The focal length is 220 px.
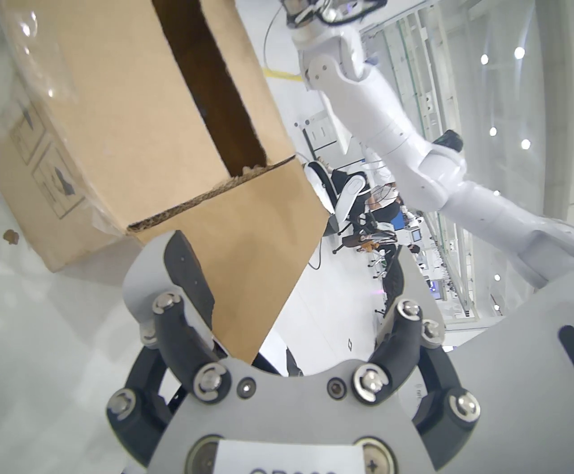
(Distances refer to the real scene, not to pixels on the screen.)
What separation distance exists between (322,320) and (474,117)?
701.5 centimetres

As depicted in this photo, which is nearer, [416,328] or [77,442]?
[416,328]

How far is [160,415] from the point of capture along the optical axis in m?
0.064

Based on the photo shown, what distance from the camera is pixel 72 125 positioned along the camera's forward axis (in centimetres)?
10.2

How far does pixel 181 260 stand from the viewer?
0.308 ft

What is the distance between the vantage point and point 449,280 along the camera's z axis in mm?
5728

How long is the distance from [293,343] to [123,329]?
5.646 feet

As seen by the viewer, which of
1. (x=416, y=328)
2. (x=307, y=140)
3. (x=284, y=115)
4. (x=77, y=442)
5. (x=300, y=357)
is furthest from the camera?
(x=307, y=140)

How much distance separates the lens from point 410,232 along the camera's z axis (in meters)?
5.204

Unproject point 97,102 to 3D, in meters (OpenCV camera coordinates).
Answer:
(-0.115, -0.079, 0.117)

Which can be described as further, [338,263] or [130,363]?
[338,263]

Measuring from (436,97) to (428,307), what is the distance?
7848 millimetres

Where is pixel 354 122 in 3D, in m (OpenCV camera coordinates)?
(0.108, -0.199, 0.368)

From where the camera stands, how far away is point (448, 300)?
5.861 m

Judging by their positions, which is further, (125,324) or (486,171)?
(486,171)

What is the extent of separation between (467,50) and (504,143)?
2.648 metres

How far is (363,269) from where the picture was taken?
417.0 cm

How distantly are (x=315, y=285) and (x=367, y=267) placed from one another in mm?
2596

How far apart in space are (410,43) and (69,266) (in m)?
8.155

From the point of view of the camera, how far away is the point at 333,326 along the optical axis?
244.9 cm

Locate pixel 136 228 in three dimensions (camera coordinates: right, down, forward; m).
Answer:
(-0.092, -0.005, 0.124)

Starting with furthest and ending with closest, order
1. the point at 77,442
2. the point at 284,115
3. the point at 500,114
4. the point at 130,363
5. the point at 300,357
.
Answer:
the point at 500,114, the point at 284,115, the point at 300,357, the point at 130,363, the point at 77,442

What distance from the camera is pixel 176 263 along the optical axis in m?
0.090
